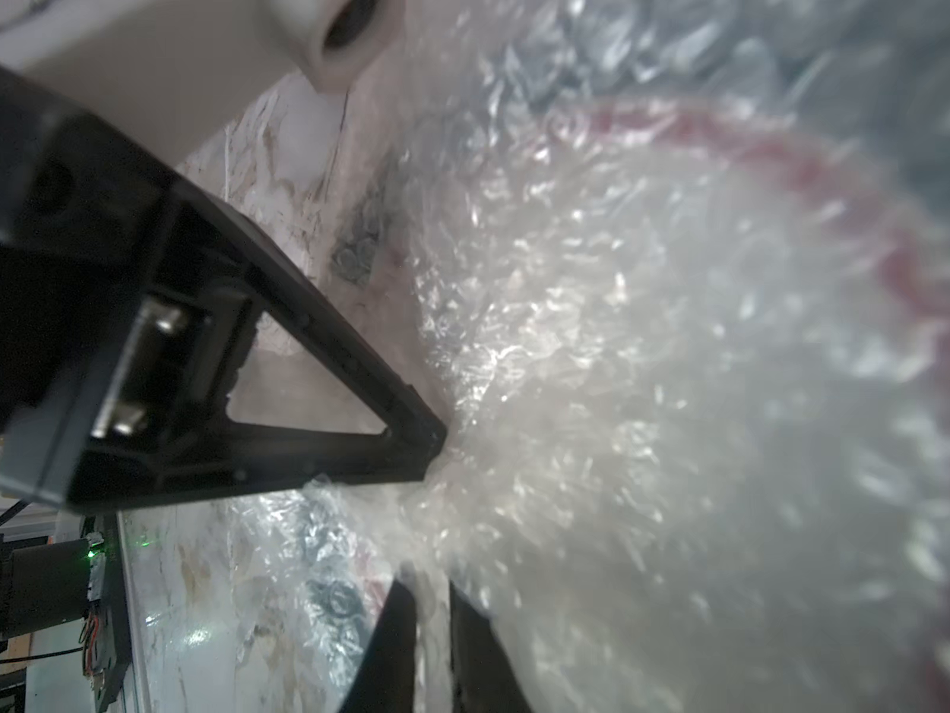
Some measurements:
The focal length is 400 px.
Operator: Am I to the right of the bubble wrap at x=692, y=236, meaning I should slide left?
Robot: No
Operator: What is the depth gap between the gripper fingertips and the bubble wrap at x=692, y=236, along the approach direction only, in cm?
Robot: 1.9 centimeters
